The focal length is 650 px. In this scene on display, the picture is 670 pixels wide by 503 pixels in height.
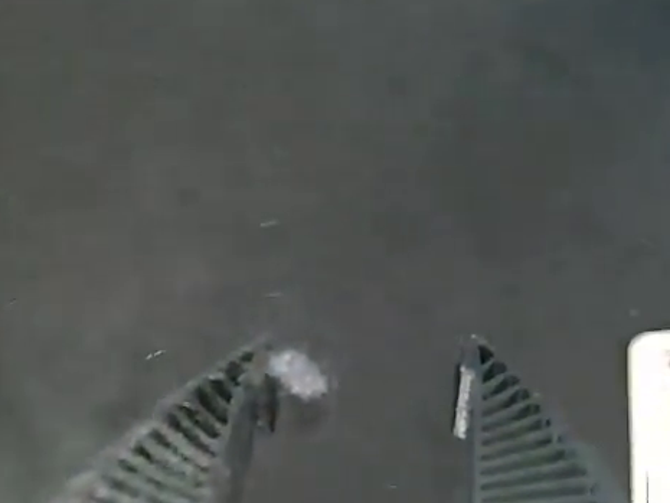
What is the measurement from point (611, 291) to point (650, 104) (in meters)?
0.072

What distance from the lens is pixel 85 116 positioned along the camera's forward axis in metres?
0.220

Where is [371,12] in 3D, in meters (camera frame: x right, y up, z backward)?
(0.013, 0.084, -0.232)

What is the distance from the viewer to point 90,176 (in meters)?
0.221

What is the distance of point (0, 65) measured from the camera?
21.5cm

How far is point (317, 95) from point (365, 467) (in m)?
0.136

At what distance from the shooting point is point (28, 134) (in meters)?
0.218

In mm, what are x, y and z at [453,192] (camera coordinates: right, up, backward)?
(43, 22, -240)

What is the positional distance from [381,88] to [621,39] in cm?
9.3

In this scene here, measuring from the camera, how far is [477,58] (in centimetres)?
23.9

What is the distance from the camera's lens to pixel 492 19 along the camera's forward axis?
239 millimetres

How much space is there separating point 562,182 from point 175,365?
0.157m

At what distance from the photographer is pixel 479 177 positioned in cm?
24.1

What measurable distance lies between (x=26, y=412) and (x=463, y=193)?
17.1 centimetres

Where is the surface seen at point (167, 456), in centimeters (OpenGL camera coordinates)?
(-2.5, -3.1, -9.7)

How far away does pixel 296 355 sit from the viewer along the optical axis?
23.4cm

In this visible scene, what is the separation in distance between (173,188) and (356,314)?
0.079 metres

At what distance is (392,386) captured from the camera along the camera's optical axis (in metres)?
0.240
